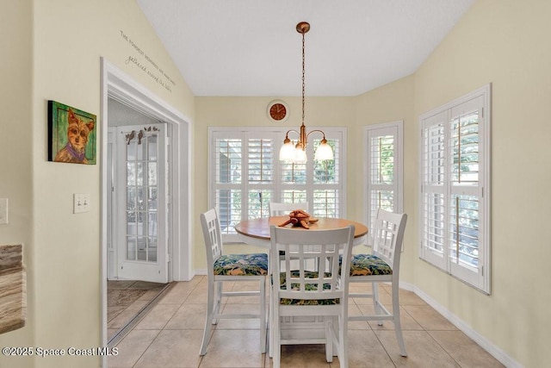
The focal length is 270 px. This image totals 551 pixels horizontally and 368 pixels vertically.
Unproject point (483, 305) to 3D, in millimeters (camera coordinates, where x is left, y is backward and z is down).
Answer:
(-1617, -2131, 944)

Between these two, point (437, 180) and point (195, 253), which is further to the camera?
point (195, 253)

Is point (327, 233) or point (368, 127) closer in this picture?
point (327, 233)

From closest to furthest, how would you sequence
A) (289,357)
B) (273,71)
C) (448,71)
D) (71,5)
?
1. (71,5)
2. (289,357)
3. (448,71)
4. (273,71)

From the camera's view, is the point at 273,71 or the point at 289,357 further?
the point at 273,71

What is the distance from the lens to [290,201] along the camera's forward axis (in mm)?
3699

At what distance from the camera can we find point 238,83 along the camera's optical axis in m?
3.39

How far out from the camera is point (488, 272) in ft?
6.81

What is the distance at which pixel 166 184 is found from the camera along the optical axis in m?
3.34

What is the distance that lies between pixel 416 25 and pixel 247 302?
3118 millimetres

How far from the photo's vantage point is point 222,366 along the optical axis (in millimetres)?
1893

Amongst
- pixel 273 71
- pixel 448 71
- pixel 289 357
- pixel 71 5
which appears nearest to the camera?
pixel 71 5

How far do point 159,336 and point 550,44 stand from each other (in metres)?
3.36

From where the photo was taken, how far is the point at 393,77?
3221mm

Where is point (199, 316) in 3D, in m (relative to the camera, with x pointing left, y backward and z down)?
(0.71, -2.57, 1.24)

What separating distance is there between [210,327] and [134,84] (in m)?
1.93

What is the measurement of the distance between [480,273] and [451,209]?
23.2 inches

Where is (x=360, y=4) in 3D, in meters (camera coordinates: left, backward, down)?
(-0.70, -2.25, -1.47)

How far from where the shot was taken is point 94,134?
5.66 ft

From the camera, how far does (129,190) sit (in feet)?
11.3

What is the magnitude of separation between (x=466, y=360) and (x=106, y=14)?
137 inches

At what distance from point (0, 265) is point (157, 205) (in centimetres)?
259

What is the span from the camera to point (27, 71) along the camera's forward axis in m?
1.29
